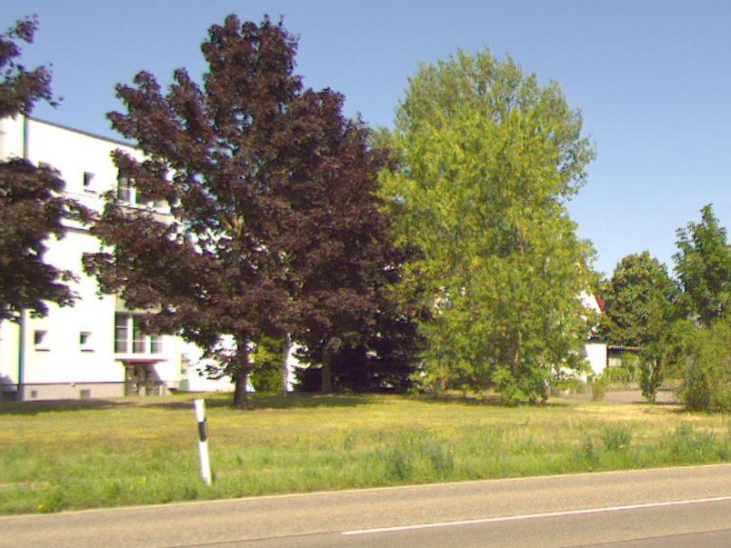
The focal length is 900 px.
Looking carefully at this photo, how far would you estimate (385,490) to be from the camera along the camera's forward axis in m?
10.3

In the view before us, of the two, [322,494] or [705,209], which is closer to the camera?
[322,494]

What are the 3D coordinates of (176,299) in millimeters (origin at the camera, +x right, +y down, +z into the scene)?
(-4226, 609, 22057)

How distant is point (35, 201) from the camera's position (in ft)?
73.7

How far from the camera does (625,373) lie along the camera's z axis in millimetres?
66065

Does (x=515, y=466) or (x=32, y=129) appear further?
(x=32, y=129)

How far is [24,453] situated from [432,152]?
15654mm

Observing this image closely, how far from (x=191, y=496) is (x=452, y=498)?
9.55 feet

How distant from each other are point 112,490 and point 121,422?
27.1 ft

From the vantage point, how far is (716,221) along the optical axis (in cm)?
3275

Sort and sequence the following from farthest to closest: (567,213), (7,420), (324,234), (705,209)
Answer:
(705,209)
(567,213)
(324,234)
(7,420)

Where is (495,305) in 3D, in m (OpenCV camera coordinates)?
(3.85, 0.88, 26.14)

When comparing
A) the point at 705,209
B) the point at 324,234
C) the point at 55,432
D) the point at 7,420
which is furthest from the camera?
the point at 705,209

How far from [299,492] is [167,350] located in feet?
95.6

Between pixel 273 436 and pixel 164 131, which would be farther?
pixel 164 131

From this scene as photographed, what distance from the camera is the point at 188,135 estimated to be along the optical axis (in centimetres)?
2318

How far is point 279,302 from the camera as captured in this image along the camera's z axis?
2411cm

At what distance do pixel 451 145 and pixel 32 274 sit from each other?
12592 mm

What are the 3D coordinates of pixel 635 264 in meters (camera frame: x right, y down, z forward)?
(23.38, -0.92, 75.36)

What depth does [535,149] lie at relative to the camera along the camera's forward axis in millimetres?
27968

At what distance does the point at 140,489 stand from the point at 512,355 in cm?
1858

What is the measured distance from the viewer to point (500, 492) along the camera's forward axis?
9745mm

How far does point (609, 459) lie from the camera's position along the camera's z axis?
1260 cm
